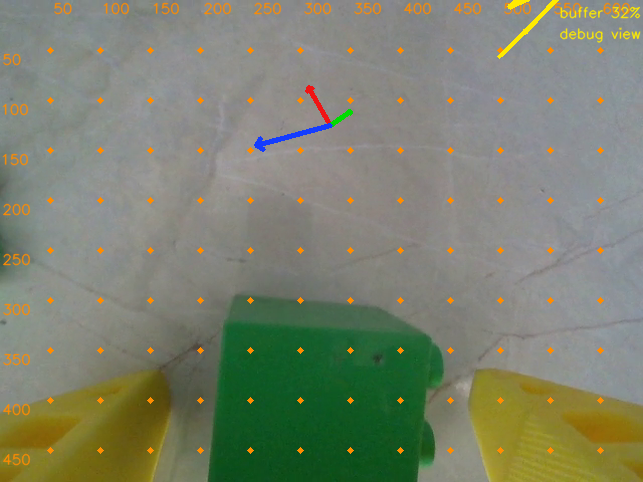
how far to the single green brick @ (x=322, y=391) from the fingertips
1.0 in
